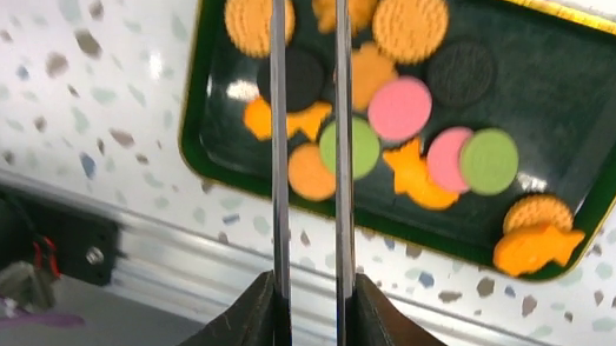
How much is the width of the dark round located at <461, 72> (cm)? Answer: 4.4
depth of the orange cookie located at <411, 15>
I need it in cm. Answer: 29.6
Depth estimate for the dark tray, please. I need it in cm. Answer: 31.4
